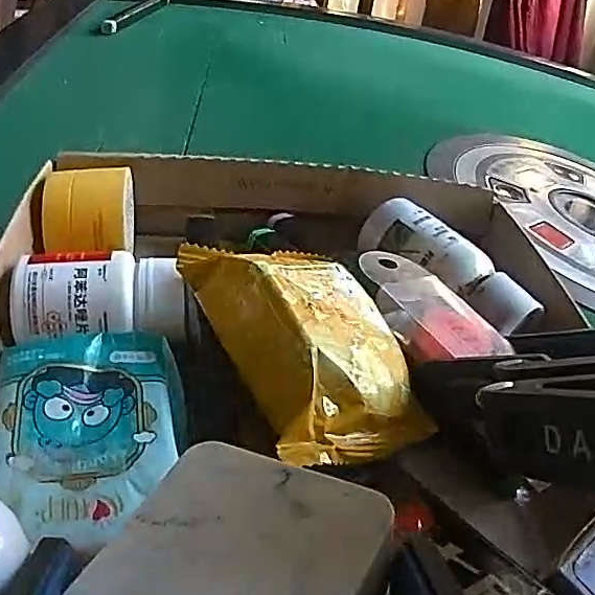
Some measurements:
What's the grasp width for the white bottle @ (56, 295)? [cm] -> 2.6 cm
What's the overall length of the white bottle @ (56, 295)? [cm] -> 5.7 cm
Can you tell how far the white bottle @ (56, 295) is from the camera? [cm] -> 19.5 cm
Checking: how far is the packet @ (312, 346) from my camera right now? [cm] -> 17.6 cm
